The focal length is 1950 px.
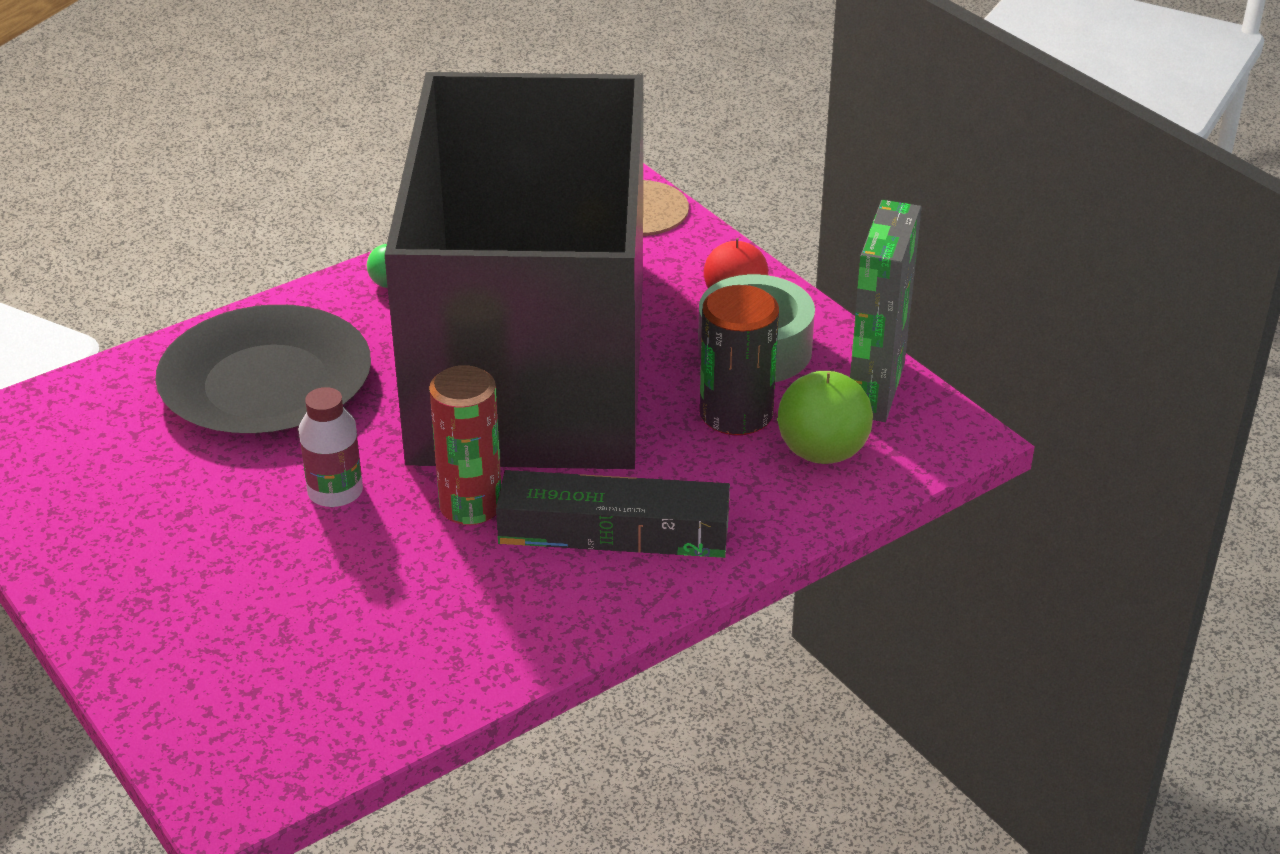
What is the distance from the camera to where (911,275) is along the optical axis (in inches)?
68.03

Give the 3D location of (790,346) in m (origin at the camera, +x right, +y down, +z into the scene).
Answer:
(0.137, -0.073, 1.773)

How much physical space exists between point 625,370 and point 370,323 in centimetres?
34.3

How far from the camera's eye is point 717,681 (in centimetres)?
274.6

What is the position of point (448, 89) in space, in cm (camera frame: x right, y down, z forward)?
(-17.6, -31.0, 179.6)

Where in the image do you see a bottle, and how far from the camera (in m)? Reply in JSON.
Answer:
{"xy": [330, 450], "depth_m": 1.618}

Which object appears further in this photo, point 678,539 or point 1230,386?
point 1230,386

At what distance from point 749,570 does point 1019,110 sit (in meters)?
0.674

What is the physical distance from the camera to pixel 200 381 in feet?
5.848

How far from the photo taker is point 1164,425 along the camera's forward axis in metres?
2.003

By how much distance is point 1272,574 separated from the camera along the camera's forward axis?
2.918m

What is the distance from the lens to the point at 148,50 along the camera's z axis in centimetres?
418.8

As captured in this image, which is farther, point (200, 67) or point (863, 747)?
point (200, 67)

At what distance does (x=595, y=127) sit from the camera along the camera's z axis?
1.817 metres

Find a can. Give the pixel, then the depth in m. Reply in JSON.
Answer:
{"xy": [738, 359], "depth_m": 1.674}

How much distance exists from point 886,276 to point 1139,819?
946 mm

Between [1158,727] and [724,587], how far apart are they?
82.8 centimetres

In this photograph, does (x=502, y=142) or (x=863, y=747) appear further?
(x=863, y=747)

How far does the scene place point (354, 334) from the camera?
1815 mm
